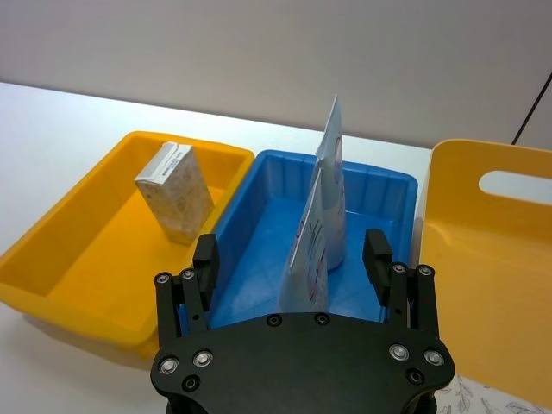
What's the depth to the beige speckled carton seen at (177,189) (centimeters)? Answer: 34.5 cm
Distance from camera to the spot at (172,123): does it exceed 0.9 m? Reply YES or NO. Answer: NO
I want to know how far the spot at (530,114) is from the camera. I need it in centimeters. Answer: 43.4 cm
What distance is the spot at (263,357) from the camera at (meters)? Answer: 0.109 m
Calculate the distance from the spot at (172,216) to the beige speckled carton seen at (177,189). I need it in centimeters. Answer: 3.3 cm
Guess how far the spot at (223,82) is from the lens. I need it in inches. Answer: 21.3 in
